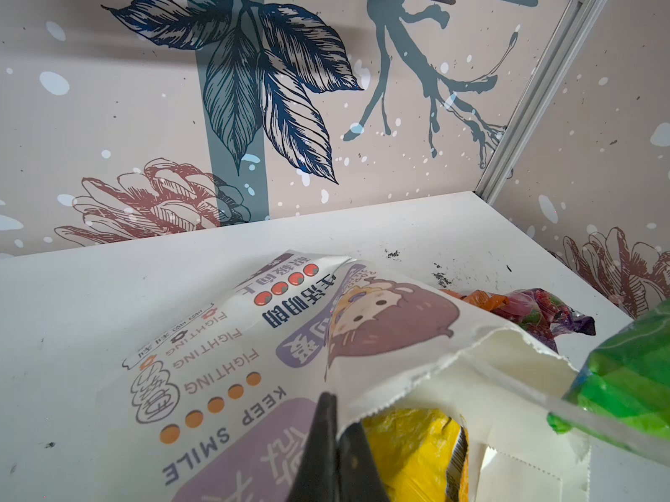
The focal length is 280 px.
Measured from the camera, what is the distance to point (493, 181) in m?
0.723

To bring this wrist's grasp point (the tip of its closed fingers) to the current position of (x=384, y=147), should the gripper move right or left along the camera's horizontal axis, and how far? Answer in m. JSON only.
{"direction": "right", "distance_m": 0.098}

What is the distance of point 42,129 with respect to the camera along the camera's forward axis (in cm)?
33.0

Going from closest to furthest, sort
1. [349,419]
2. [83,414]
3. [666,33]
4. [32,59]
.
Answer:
1. [349,419]
2. [83,414]
3. [32,59]
4. [666,33]

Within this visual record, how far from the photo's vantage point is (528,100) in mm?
605

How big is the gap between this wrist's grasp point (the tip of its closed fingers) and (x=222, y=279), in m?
0.352

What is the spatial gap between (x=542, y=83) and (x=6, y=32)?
0.827 meters

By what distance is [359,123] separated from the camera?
1.645ft

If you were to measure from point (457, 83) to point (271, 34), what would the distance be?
1.170ft

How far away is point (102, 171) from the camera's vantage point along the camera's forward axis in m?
0.382

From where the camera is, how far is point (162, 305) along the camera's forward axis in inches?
14.37

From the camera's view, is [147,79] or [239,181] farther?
[239,181]

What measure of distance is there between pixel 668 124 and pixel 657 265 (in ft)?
0.711

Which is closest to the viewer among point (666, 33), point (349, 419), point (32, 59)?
point (349, 419)

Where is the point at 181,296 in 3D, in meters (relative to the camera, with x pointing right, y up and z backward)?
(-0.205, -0.057, -0.377)

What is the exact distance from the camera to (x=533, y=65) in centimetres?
56.6

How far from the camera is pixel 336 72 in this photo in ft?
1.417

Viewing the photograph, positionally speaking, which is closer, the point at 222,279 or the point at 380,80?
the point at 222,279

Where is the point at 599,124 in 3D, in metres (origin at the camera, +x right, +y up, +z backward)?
(0.488, 0.218, -0.519)

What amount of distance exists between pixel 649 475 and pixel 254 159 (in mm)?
609

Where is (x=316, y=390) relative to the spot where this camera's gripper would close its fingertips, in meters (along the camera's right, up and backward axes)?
(-0.016, -0.066, -0.154)

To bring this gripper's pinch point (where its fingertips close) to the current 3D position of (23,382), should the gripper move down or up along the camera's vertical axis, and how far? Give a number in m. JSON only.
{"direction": "down", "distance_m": 0.075}

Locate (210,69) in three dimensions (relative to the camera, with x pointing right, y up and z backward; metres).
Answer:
(-0.163, 0.223, -0.365)

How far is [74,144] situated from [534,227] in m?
0.860

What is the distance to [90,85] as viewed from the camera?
0.326 metres

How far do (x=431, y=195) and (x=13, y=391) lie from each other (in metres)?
0.744

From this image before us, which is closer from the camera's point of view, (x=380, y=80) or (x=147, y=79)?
(x=147, y=79)
